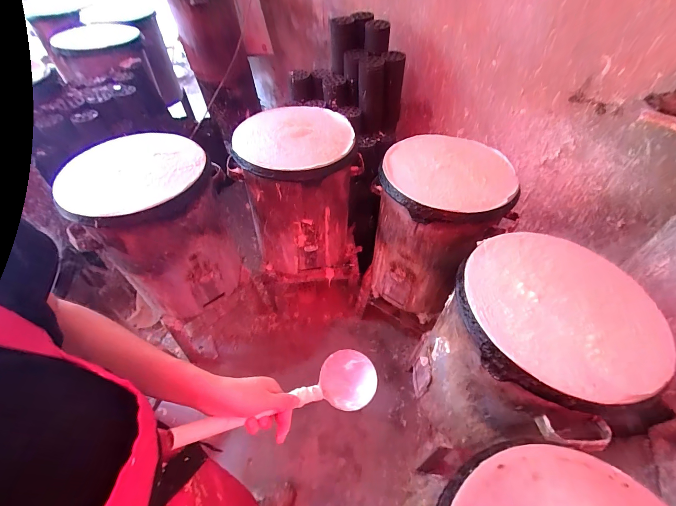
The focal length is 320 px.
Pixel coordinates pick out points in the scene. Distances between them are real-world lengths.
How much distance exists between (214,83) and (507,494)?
2.172m

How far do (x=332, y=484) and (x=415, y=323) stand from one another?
660 millimetres

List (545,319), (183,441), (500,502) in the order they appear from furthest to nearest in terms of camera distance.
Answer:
(545,319) → (500,502) → (183,441)

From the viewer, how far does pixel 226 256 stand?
1129 millimetres

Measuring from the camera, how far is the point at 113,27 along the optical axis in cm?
159.1

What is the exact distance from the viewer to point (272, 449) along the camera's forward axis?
1.201 meters

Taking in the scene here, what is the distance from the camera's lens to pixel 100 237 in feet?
2.776

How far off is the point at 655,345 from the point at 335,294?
111.0cm

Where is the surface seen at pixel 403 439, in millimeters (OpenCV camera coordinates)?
(243, 691, 1173)

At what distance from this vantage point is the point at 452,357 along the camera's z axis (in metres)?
0.728

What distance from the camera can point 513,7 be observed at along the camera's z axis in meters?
1.123

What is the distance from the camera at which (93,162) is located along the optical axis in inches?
33.75

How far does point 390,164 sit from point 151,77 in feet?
5.271

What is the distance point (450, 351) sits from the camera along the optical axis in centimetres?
73.0

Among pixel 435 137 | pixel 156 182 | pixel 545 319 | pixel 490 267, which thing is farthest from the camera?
pixel 435 137

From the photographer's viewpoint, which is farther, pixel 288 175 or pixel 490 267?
pixel 288 175

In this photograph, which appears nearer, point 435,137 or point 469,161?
point 469,161

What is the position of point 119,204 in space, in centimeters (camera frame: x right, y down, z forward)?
(-54.6, -12.1, 79.2)

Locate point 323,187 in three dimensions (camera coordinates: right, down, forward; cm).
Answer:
(-4.4, -19.2, 92.8)

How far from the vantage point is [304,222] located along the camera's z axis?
104.6 centimetres

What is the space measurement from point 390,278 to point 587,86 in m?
0.915

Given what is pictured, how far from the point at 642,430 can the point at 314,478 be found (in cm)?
100.5

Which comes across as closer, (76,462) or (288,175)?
(76,462)
